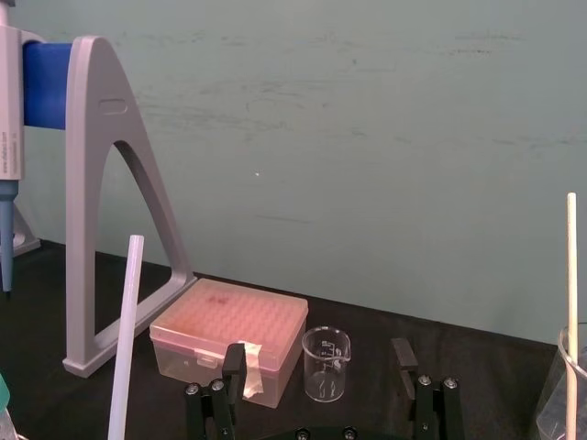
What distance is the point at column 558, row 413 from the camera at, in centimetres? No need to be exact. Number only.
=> 25
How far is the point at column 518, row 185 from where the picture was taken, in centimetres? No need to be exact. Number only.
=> 57
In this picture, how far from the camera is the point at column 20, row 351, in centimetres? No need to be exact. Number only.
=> 34
